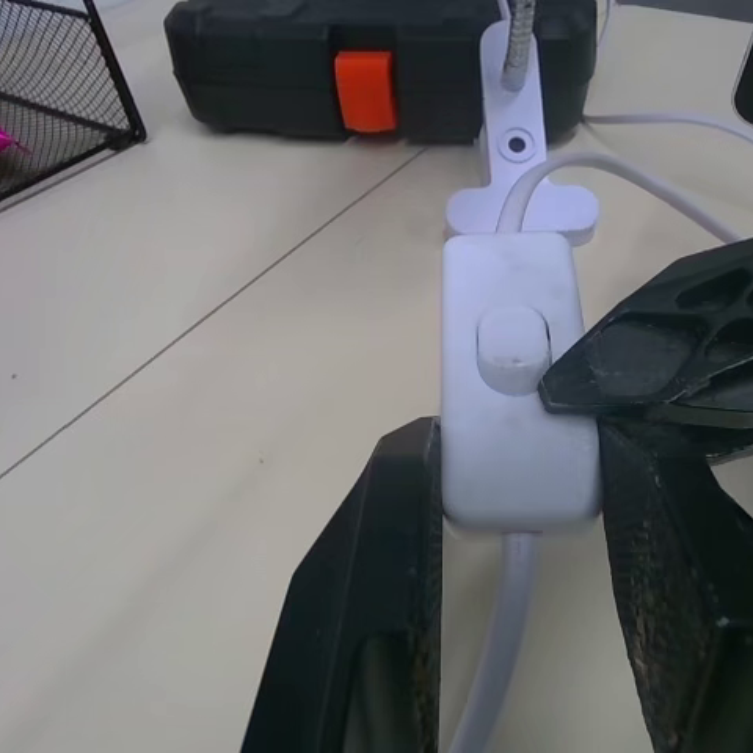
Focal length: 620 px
open gripper how much for the switch, in meters?
Answer: 0.011
